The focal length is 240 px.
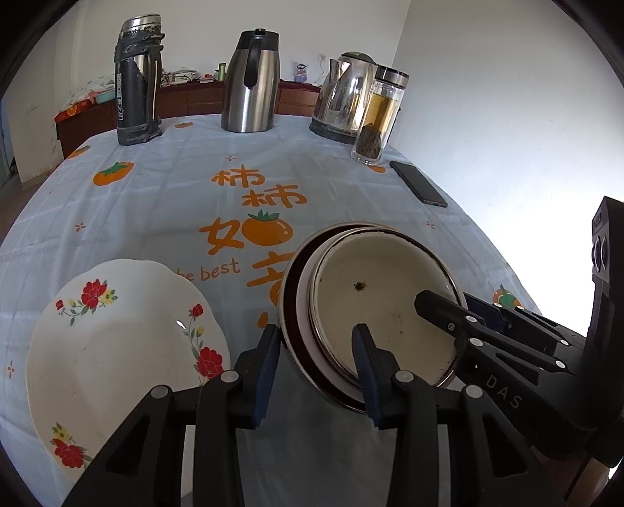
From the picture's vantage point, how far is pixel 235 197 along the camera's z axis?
291mm

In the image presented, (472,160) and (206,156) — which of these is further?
(472,160)

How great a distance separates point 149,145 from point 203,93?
172.1 centimetres

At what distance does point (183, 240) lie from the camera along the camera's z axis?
0.23m

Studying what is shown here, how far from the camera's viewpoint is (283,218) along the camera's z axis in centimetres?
27.8

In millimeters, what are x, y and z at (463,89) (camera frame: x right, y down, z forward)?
(1138, -1375, 1173)

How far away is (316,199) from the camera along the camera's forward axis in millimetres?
322

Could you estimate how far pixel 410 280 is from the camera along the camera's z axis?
16.9 centimetres

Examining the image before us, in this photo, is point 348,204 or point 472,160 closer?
point 348,204

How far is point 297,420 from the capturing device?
14.3 centimetres

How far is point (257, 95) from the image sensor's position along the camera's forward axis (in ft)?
1.36

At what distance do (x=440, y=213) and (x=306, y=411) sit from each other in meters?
0.39

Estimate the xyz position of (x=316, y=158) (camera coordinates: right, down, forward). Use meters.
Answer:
(0.003, -0.208, 0.422)

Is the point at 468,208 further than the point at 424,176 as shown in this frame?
Yes

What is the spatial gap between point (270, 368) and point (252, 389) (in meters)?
0.02

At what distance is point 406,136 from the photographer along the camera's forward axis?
6.491 feet

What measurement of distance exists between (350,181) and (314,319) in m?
0.32

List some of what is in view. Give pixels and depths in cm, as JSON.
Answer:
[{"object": "dark red bowl", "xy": [289, 312], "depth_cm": 11.8}, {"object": "pale blue tablecloth", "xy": [175, 203], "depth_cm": 26.5}]
